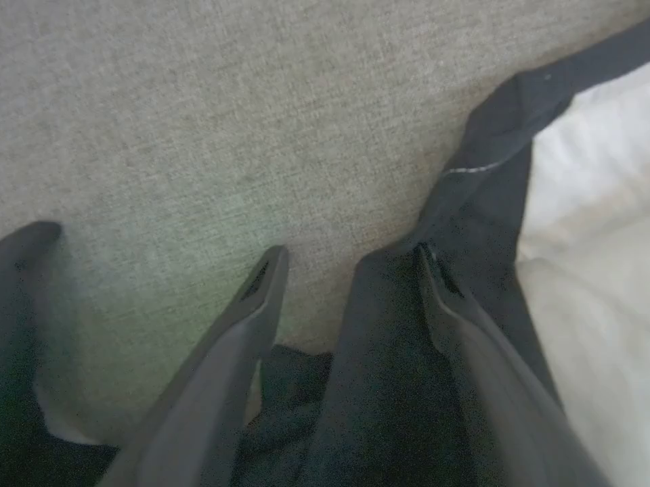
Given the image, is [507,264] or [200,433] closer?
[200,433]

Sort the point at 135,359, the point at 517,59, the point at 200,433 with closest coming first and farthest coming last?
the point at 200,433 → the point at 517,59 → the point at 135,359

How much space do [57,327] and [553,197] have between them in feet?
0.524

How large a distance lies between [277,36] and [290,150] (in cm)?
3.1

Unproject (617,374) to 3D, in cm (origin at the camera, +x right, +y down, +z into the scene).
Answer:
(9.5, 4.3, 10.1)

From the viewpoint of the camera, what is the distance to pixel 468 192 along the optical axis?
0.095 m

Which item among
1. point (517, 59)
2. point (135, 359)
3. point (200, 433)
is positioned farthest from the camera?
point (135, 359)

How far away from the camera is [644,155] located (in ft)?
0.285

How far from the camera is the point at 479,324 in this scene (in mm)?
75

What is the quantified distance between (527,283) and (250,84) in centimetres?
10.0

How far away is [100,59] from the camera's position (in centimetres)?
9.4

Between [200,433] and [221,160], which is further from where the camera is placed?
[221,160]

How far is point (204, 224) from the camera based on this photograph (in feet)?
0.326

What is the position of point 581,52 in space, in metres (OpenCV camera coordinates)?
(0.071, -0.053, 0.084)

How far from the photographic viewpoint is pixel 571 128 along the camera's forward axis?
0.087 m

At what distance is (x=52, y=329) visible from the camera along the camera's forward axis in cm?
11.0

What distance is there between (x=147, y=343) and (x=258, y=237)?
0.051 m

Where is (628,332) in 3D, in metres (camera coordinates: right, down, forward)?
(0.096, 0.028, 0.098)

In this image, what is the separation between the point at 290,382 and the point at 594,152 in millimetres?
111

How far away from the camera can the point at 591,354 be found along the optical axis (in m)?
0.100

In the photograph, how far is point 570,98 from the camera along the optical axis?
0.281ft

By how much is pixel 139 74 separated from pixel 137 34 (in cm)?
1.1
